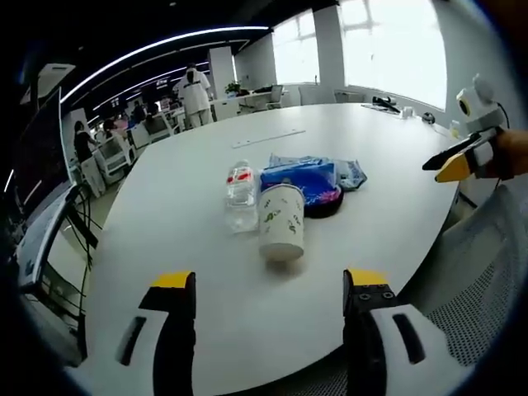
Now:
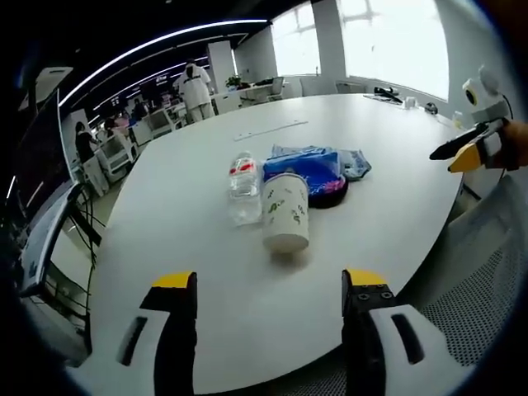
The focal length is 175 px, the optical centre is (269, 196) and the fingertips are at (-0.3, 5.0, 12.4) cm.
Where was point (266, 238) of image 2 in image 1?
[262, 246]
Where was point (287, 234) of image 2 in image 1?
[283, 243]
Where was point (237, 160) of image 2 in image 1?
[234, 169]
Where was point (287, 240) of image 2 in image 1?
[282, 249]
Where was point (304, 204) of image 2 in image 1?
[299, 214]
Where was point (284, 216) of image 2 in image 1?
[280, 226]
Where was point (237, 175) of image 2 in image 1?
[234, 184]
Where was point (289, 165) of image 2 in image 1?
[286, 175]
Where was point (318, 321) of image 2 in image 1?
[314, 327]
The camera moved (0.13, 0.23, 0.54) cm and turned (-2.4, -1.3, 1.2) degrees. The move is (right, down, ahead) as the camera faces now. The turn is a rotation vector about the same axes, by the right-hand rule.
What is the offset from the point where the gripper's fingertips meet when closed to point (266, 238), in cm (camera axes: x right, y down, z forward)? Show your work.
In image 1: (262, 246)
Lens distortion: small
Corrected for the turn = (262, 246) rotated by (2.4, 1.3, -1.2) degrees = (267, 238)
Parallax in x = 267 − 266 = 1 px, too small to triangulate
Depth ≈ 18.7 cm
Right of the camera = (x − centre x) × depth ÷ focal length = (266 − 269) × 18.7 ÷ 175 = -0.3 cm
Down from the camera = (y − centre y) × depth ÷ focal length = (238 − 196) × 18.7 ÷ 175 = 4.5 cm
From the fingertips = (right, down, depth) − fingertips = (-0.3, 4.5, 18.7) − (-0.3, 5.0, 12.4) = (0.0, -0.5, 6.3) cm
Between the fingers? no
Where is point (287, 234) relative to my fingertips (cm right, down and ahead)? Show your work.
In image 1: (283, 243)
Lens distortion: small
Corrected for the turn = (283, 243) rotated by (2.4, 1.3, -1.2) degrees = (288, 235)
Parallax in x = 288 − 287 = 1 px, too small to triangulate
Depth ≈ 17.9 cm
Right of the camera = (x − centre x) × depth ÷ focal length = (287 − 269) × 17.9 ÷ 175 = 1.8 cm
Down from the camera = (y − centre y) × depth ÷ focal length = (234 − 196) × 17.9 ÷ 175 = 3.9 cm
From the fingertips = (right, down, depth) − fingertips = (1.8, 3.9, 17.9) − (-0.3, 5.0, 12.4) = (2.1, -1.1, 5.5) cm
Between the fingers? no
